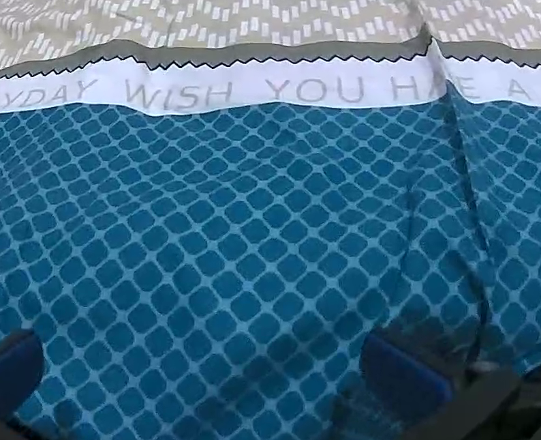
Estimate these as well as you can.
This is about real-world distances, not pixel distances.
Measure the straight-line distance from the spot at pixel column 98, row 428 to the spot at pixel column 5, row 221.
10.8 centimetres
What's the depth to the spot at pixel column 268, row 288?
19.3 centimetres
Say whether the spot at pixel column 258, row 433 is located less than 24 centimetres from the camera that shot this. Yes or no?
Yes
